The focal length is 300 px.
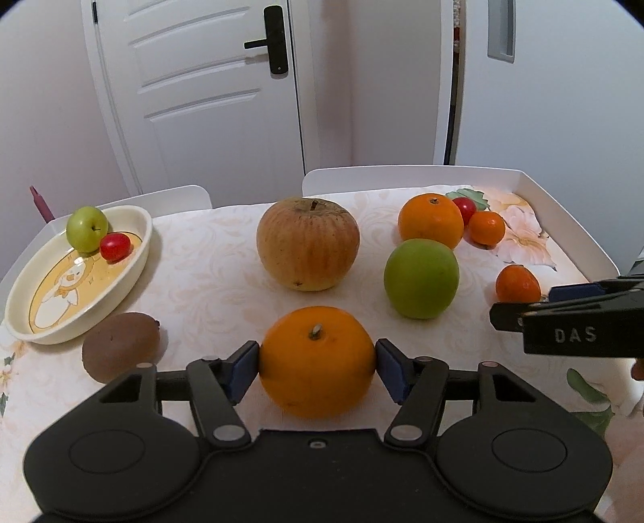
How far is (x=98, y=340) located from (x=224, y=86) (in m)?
1.104

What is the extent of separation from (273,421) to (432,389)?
108mm

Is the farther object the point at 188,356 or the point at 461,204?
the point at 461,204

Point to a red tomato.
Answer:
[464,209]

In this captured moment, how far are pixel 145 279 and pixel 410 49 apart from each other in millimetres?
482

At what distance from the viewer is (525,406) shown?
61mm

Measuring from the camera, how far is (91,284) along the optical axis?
0.808 ft

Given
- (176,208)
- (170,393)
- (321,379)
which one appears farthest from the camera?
(176,208)

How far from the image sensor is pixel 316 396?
0.127 meters

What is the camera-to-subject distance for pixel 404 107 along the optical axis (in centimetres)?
45.2

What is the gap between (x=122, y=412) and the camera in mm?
60

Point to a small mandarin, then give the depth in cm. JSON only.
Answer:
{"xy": [487, 228], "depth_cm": 24.4}

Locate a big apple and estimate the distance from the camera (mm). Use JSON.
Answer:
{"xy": [307, 243], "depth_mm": 187}

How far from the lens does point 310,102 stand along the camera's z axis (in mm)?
998

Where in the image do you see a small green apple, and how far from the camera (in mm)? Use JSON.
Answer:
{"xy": [86, 228], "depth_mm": 261}

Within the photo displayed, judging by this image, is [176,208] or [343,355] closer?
[343,355]

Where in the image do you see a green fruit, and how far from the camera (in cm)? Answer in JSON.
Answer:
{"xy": [421, 278], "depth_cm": 18.2}

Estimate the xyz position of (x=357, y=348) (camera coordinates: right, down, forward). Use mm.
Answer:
(17, 32, 133)

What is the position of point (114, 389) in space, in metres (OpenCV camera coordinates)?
(-0.065, 0.035, 0.074)

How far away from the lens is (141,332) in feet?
0.574

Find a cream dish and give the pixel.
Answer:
(48,326)

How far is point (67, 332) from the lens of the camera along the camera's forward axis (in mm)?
177

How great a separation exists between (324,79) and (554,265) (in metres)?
1.036
